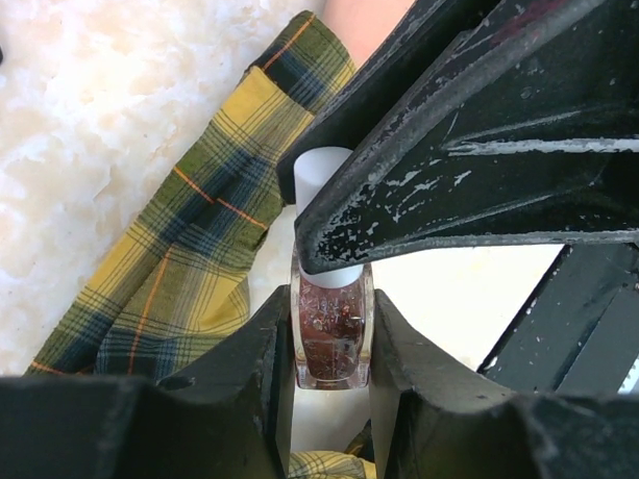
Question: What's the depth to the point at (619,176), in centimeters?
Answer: Its depth is about 9.5 centimeters.

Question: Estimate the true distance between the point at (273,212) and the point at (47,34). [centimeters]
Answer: 20.8 centimeters or so.

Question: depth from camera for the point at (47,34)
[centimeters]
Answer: About 32.3 centimeters from the camera.

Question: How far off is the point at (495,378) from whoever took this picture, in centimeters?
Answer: It's about 37.3 centimeters away.

